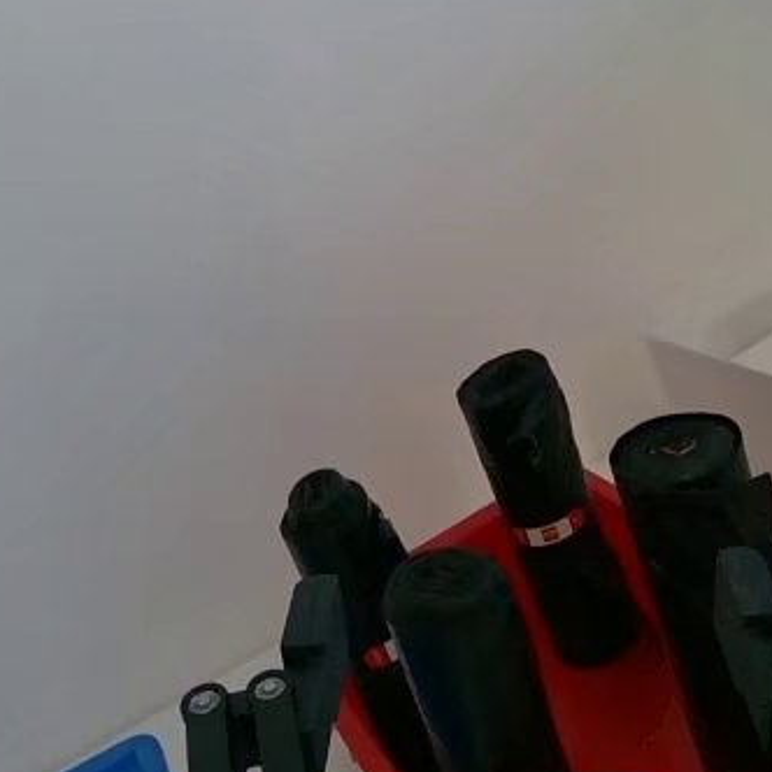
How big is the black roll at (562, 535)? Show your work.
Physical span: about 15.9 cm
Edges: (495, 358), (610, 660)
Apparent span = sqrt((610 - 495)^2 + (660 - 358)^2) = 323 px
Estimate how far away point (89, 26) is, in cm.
43.7
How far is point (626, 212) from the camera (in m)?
0.611
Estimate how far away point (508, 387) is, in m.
0.399
